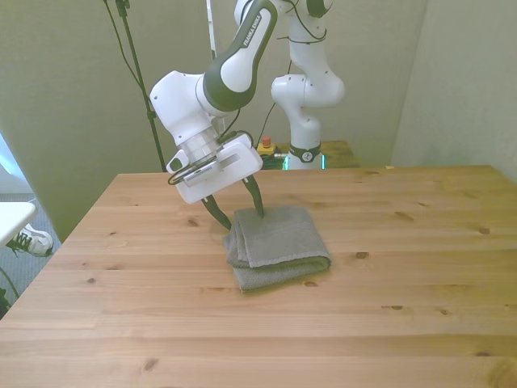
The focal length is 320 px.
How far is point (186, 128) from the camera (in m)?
0.629
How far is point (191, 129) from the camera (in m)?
0.629
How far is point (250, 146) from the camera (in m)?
0.659
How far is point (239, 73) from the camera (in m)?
0.576
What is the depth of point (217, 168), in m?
0.674
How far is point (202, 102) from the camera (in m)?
0.641
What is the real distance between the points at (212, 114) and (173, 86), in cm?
9.5
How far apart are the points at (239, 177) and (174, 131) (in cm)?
16.1
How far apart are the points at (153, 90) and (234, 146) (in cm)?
18.7
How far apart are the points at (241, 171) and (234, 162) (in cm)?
2.3
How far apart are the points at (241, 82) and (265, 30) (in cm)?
13.8
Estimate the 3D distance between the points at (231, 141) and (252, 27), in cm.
22.1
